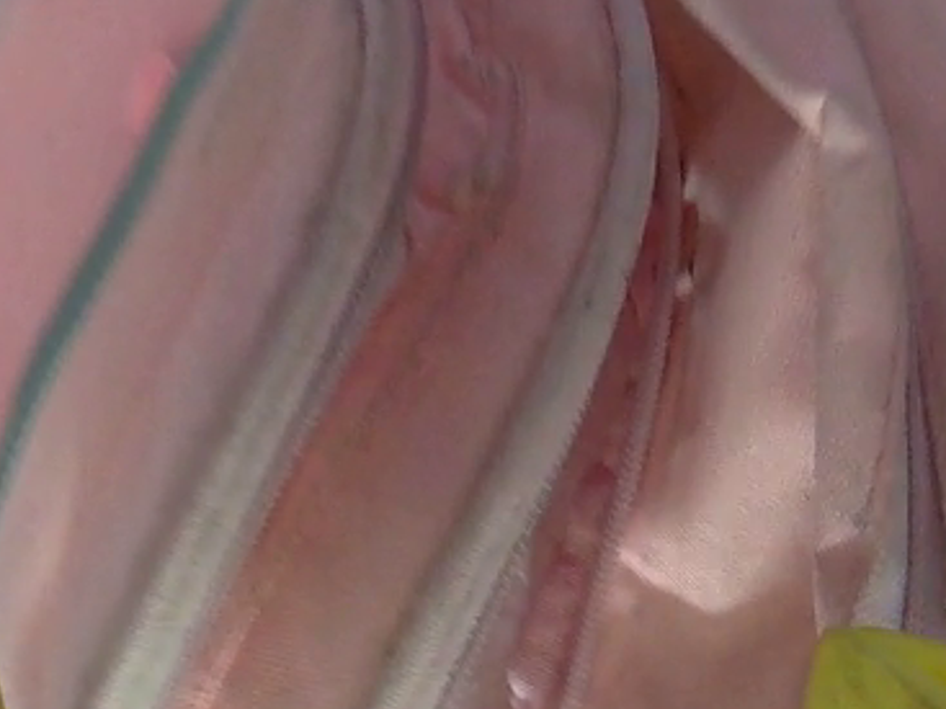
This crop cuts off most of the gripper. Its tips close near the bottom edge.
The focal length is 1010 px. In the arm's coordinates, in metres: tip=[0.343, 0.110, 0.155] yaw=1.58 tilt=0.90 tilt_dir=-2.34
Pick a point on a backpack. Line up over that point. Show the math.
Backpack: pixel (328, 323)
Where the gripper would land: (734, 595)
Error right in the picture: about -0.033 m
Error up in the picture: about 0.039 m
Picture right, in the arm's axes = (cos(yaw), sin(yaw)) = (cos(1.58), sin(1.58)) = (-0.009, 1.000)
Picture up, in the arm's axes = (-sin(yaw), cos(yaw)) = (-1.000, -0.009)
Move = error right * picture right + error up * picture up = -0.033 * (-0.009, 1.000) + 0.039 * (-1.000, -0.009) = (-0.039, -0.033) m
Goal = tip + move = (0.343, 0.110) + (-0.039, -0.033) = (0.304, 0.077) m
Distance to move = sqrt((-0.039)^2 + (-0.033)^2) = 0.051 m
Lined up before moving (within 0.02 m)? 0.051 >= 0.02, so no
